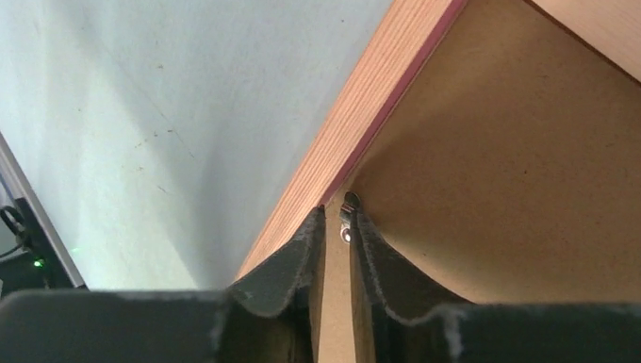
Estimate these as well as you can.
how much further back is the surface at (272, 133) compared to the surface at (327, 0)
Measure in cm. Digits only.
4.0
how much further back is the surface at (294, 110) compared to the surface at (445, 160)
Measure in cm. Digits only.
4.7
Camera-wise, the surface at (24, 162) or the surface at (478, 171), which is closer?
surface at (478, 171)
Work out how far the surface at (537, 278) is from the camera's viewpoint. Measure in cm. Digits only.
11.8
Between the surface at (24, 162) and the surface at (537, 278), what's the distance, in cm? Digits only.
57.0
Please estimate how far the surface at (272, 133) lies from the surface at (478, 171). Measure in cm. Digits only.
9.7
